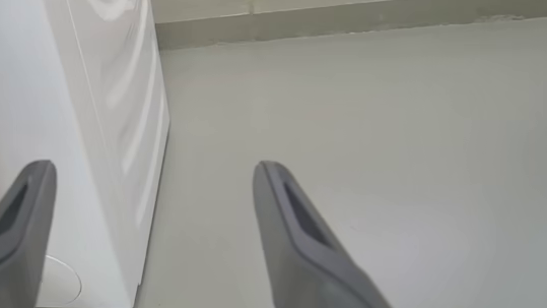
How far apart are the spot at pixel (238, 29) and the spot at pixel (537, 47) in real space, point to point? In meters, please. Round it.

0.62

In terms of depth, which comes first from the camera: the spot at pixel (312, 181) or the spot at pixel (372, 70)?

spot at pixel (312, 181)

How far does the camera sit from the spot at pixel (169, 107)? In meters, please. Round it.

1.03

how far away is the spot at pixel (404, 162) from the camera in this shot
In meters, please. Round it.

0.88

